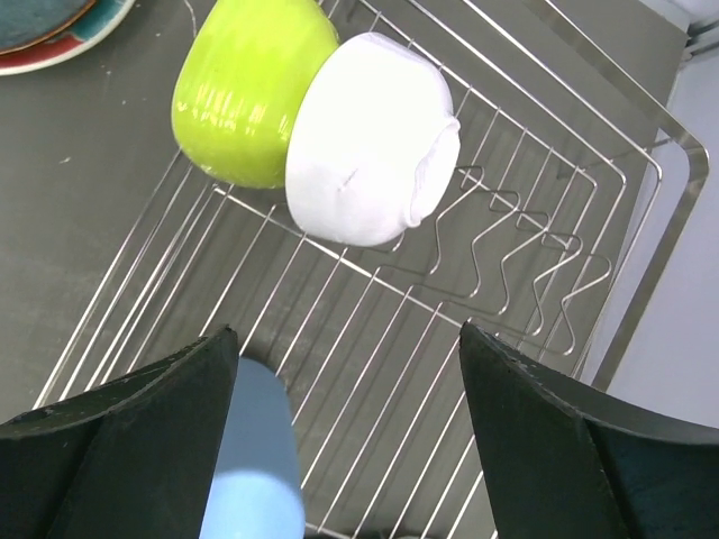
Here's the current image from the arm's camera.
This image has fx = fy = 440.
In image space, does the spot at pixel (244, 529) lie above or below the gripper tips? below
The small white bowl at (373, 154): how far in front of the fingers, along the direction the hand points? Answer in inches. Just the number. 3.4
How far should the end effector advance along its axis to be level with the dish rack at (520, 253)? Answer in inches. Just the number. 7.4
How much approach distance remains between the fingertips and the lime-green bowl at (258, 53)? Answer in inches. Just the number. 4.3
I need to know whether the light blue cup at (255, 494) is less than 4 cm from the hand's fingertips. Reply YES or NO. NO
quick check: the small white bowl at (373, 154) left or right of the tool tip right
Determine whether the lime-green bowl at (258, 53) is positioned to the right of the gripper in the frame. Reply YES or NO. NO
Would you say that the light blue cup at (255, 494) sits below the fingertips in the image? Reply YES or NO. YES
